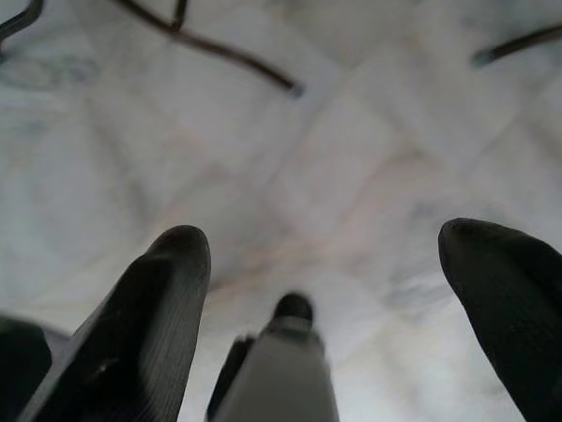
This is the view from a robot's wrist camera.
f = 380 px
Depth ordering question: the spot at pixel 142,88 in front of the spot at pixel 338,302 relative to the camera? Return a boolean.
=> false
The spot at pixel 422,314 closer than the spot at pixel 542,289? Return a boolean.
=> false
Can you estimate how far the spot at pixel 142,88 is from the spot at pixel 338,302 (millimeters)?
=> Best guess: 598 mm.
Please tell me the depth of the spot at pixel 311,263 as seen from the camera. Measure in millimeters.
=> 654 mm.
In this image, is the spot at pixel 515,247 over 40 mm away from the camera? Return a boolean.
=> true
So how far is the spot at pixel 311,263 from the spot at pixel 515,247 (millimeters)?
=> That's roughly 586 mm.
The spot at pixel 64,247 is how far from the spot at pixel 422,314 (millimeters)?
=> That's roughly 709 mm.
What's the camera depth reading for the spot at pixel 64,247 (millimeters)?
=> I'd estimate 788 mm.
